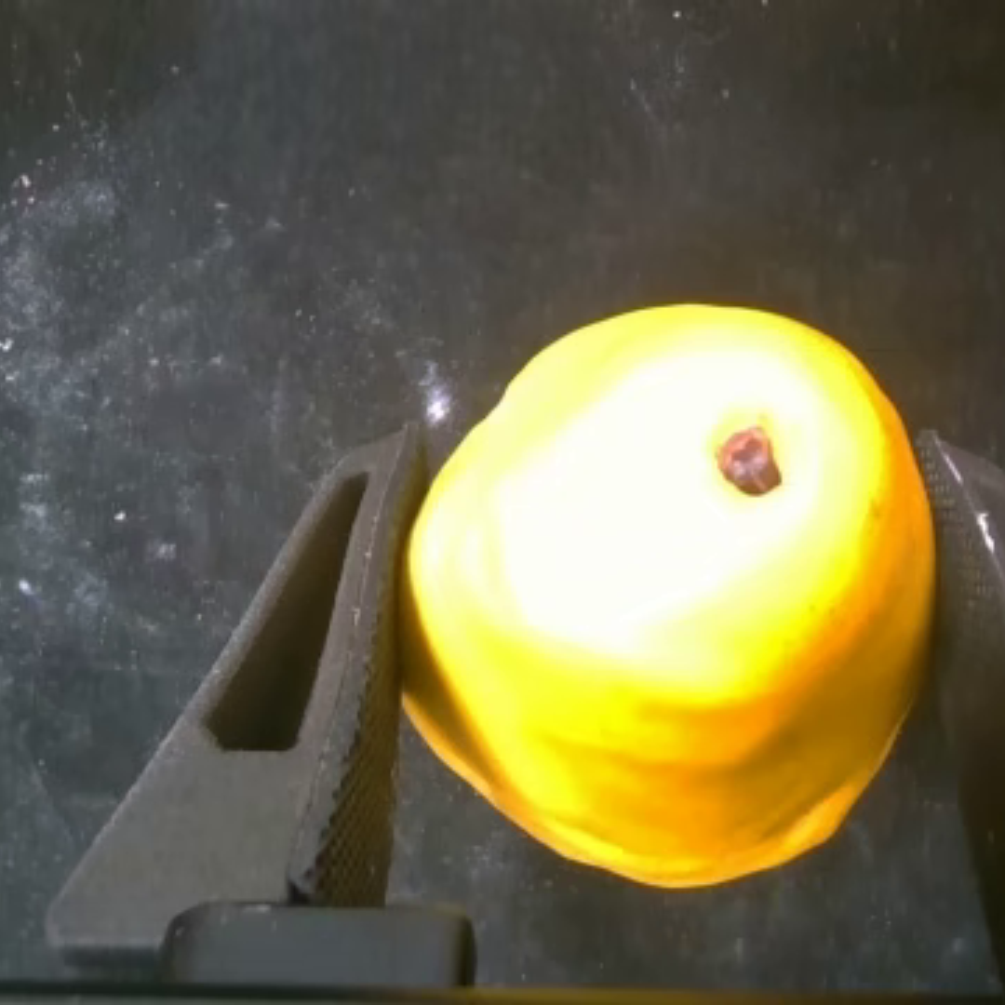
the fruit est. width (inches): 2.5
